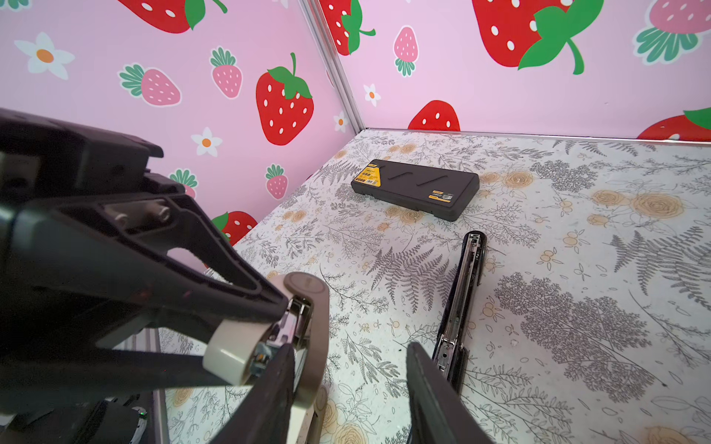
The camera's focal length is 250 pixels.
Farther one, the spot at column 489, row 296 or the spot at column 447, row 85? spot at column 447, row 85
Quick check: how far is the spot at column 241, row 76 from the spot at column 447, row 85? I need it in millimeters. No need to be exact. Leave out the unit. 484
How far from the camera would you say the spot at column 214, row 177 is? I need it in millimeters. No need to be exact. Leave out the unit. 625
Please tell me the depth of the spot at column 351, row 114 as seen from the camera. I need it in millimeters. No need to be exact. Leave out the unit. 812
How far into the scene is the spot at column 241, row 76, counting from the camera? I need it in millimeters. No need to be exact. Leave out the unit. 607
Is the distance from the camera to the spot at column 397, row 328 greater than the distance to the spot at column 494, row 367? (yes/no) Yes
